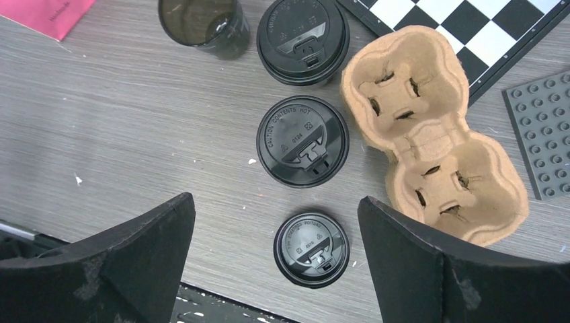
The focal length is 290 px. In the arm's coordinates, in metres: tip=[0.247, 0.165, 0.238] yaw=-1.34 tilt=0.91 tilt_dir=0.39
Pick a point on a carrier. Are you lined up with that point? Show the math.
Carrier: at (430, 135)
Spot straight below the gripper: (306, 186)
Error right in the picture ≈ 0.115 m
Error up in the picture ≈ 0.047 m
Picture right, in the arm's axes = (cos(yaw), sin(yaw)) = (cos(-1.34), sin(-1.34)) = (0.229, -0.973)
Picture up, in the arm's axes = (-sin(yaw), cos(yaw)) = (0.973, 0.229)
Move = error right · picture right + error up · picture up = 0.115 · (0.229, -0.973) + 0.047 · (0.973, 0.229) = (0.072, -0.101) m
New position = tip + move = (0.247, 0.165) + (0.072, -0.101) = (0.319, 0.064) m
Distance to move = √(0.072² + (-0.101)²) = 0.124 m
Lined up (within 0.02 m)? 0.124 ≥ 0.02, so no
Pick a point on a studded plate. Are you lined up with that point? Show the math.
Studded plate: at (541, 135)
Spot straight below the gripper: (306, 186)
Error right in the picture ≈ 0.248 m
Error up in the picture ≈ 0.052 m
Picture right, in the arm's axes = (cos(yaw), sin(yaw)) = (cos(-1.34), sin(-1.34)) = (0.229, -0.973)
Picture up, in the arm's axes = (-sin(yaw), cos(yaw)) = (0.973, 0.229)
Move = error right · picture right + error up · picture up = 0.248 · (0.229, -0.973) + 0.052 · (0.973, 0.229) = (0.107, -0.229) m
New position = tip + move = (0.247, 0.165) + (0.107, -0.229) = (0.354, -0.064) m
Distance to move = √(0.107² + (-0.229)²) = 0.253 m
Lined up (within 0.02 m)? 0.253 ≥ 0.02, so no
